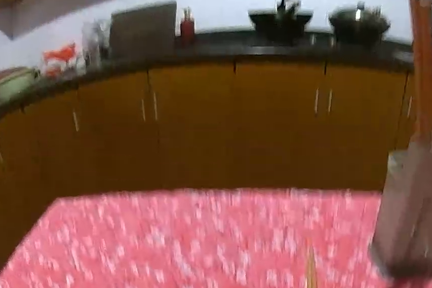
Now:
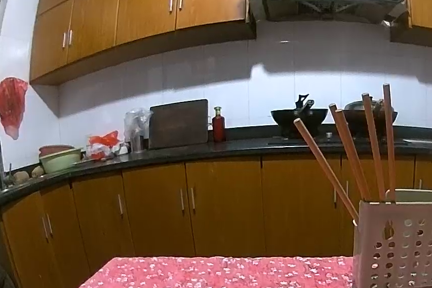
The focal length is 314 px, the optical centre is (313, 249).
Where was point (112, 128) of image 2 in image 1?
[69, 40]
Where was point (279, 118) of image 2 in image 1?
[257, 21]
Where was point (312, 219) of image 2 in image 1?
[289, 130]
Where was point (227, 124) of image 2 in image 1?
[197, 28]
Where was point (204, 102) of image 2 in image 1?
[173, 5]
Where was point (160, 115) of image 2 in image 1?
[122, 21]
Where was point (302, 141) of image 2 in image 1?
[281, 46]
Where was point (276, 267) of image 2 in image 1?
[265, 210]
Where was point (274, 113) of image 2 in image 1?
[252, 16]
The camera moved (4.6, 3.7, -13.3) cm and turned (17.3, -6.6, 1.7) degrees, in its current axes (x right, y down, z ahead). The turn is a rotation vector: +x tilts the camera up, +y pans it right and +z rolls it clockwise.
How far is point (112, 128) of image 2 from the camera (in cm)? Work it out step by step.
Match in image 1: (69, 40)
Lens distortion: too large to triangulate
Depth by eye ≈ 176.7 cm
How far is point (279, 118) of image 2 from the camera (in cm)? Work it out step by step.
Match in image 1: (257, 21)
Lens distortion: too large to triangulate
Depth by eye ≈ 156.9 cm
